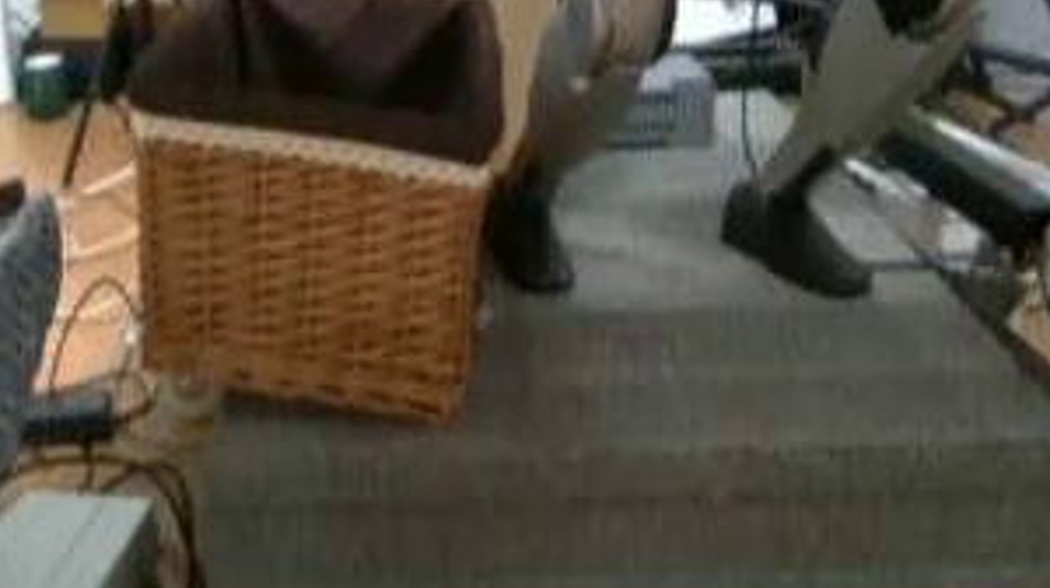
Query: Sanity check: how long is the wicker basket at (x=309, y=267) really (cm)?
Result: about 29.1 centimetres
Query: Estimate the camera's range to the wicker basket at (x=309, y=267). Report lengths in cm.
Result: about 98.7 centimetres
